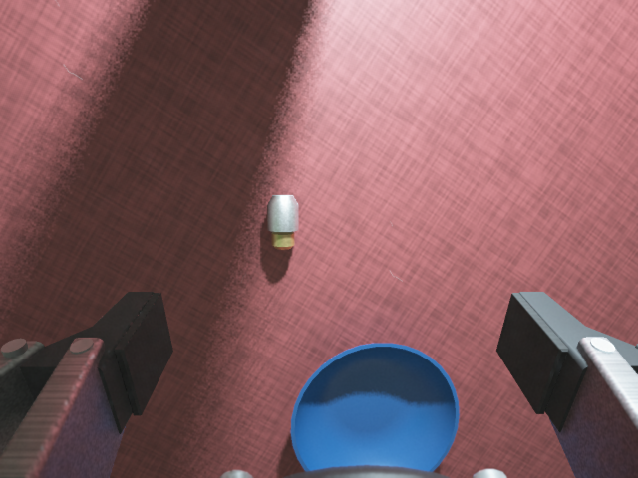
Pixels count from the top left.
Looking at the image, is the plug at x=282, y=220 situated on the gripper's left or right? left
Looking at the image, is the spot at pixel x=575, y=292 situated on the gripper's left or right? right
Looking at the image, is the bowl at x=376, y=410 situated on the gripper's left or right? right
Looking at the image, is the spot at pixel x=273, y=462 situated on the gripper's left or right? left
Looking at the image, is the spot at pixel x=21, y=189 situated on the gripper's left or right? left
